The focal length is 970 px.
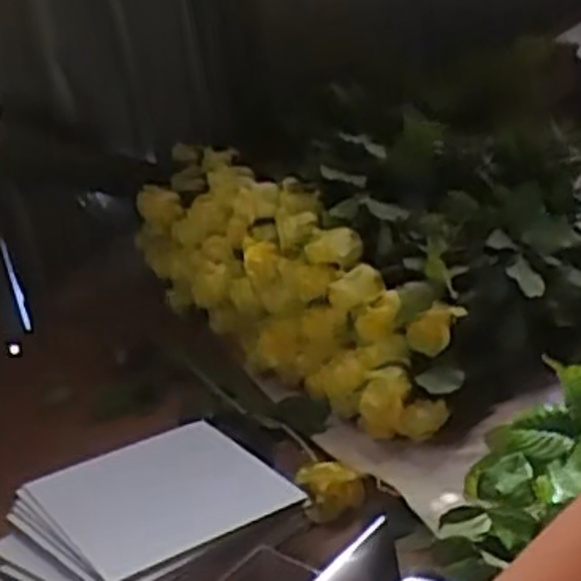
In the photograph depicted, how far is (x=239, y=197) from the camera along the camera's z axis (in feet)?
3.208

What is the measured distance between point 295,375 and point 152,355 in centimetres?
18.1

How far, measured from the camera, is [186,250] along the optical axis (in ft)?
3.681

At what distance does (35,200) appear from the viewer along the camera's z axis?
1.303m

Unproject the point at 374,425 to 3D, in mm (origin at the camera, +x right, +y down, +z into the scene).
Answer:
(74, 119, 845)

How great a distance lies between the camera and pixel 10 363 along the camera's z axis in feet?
3.855

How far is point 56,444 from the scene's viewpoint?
1022 mm

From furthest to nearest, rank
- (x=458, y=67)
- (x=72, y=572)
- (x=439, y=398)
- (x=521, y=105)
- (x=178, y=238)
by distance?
1. (x=521, y=105)
2. (x=458, y=67)
3. (x=178, y=238)
4. (x=439, y=398)
5. (x=72, y=572)

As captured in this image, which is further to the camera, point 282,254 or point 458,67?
point 458,67

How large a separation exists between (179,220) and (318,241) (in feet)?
1.031

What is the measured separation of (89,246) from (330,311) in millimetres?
547

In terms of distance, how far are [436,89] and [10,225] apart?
1.879 feet

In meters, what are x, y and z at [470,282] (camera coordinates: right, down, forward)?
(0.167, -0.007, 0.882)

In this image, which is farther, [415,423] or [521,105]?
[521,105]

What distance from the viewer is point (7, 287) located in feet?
4.387

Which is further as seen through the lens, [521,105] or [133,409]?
[521,105]

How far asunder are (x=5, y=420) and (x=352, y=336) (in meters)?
0.380

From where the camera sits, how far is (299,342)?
0.943m

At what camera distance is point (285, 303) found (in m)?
0.957

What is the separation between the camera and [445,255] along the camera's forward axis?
895mm

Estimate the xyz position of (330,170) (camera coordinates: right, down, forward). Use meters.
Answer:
(0.041, -0.120, 0.981)

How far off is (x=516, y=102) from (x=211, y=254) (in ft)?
2.145

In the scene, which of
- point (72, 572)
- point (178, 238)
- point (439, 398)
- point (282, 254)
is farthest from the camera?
point (178, 238)
